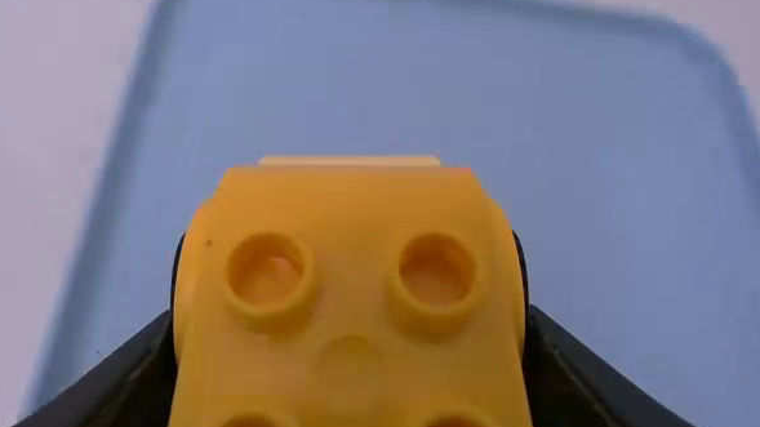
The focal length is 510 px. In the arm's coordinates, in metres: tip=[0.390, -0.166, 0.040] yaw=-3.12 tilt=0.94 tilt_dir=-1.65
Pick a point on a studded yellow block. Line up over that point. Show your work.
Studded yellow block: pixel (354, 283)
Spot straight below the gripper: (352, 338)
Error right in the picture: about -0.003 m
Error up in the picture: about 0.004 m
Picture right, in the arm's axes = (cos(yaw), sin(yaw)) = (cos(-3.12), sin(-3.12)) = (-1.000, -0.022)
Picture up, in the arm's axes = (-sin(yaw), cos(yaw)) = (0.022, -1.000)
Move = error right * picture right + error up * picture up = -0.003 * (-1.000, -0.022) + 0.004 * (0.022, -1.000) = (0.003, -0.004) m
Goal = tip + move = (0.390, -0.166) + (0.003, -0.004) = (0.393, -0.170) m
Length of the move = sqrt(0.003^2 + (-0.004)^2) = 0.005 m
Lined up before the move (within 0.02 m)? 0.005 < 0.02, so yes
